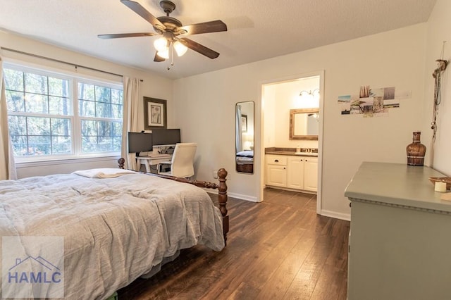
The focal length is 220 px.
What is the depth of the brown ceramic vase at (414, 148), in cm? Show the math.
Opposite edges: (416, 131), (416, 166)
True span ≈ 32.0 cm
Span in the image = 166 - 131 = 35 px
Depth = focal length * true span / span in the image = 220 * 32.0 / 35 = 201.1 cm
